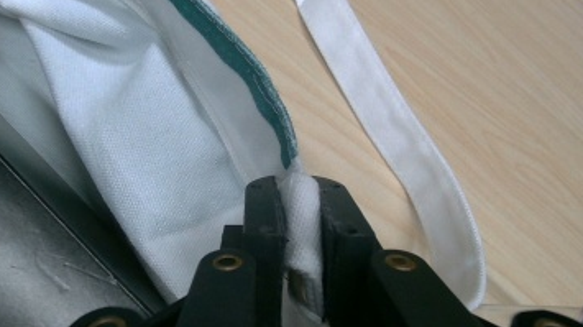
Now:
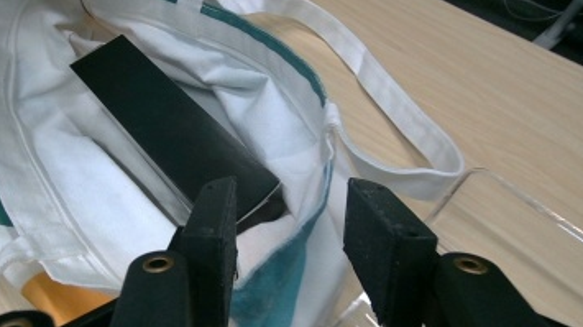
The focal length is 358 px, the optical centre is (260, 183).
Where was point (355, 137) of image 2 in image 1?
[314, 128]
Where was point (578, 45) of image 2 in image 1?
out of view
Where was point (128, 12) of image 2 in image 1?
out of view
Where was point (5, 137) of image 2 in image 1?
out of view
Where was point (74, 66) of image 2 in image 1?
out of view
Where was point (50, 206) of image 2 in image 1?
out of view
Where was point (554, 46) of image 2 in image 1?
out of view
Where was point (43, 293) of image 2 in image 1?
out of view
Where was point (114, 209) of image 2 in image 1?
out of view
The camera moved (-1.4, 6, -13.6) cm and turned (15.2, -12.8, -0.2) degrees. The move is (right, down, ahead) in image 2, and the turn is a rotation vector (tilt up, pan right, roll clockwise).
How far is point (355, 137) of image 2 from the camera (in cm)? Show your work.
Match in image 1: (314, 128)
Lens distortion: small
Corrected for the turn = (314, 128) rotated by (-15.2, 12.8, 0.2) degrees = (400, 224)
Parallax in y = 224 - 137 = 87 px
Pixels from centre = 224 - 183 = 41 px
Depth = (focal length · move down - pixels from centre · move ahead) / parallax = (358 · 6 - 41 · (-13.6)) / 87 = (2148 - (-557.6)) / 87 = 2705.6 / 87 = 31.1 cm
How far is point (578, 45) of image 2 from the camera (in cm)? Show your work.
Match in image 1: out of view, so can't triangulate
Depth by eye ≈ 132.7 cm
